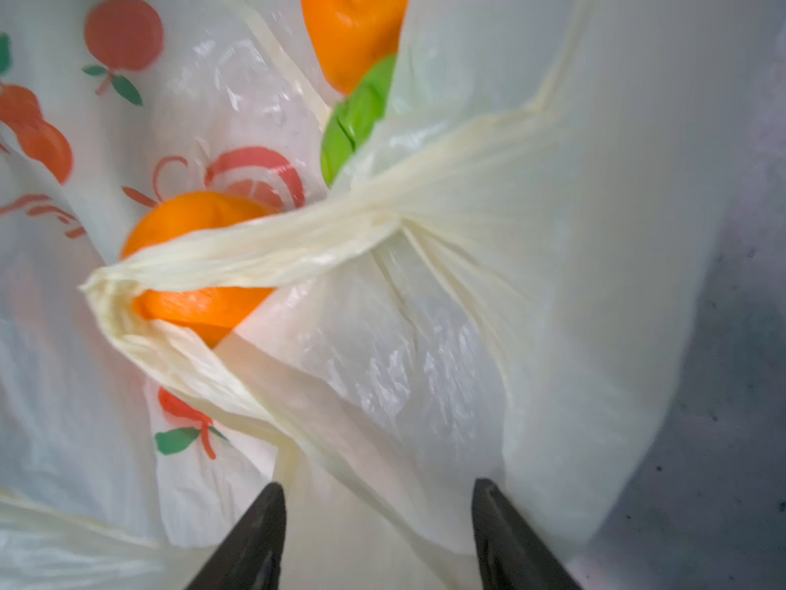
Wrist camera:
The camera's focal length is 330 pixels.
For the fingers to line up with the orange fruit at (x=353, y=29), the hand should shift 5 millimeters to the left.
The up/down offset of the orange fruit at (x=353, y=29) from the tool axis, in the tool frame, is 119 millimeters up.
Counting only the direction the gripper points, the orange fruit at (x=353, y=29) is ahead of the jaw tips by 92 millimeters.
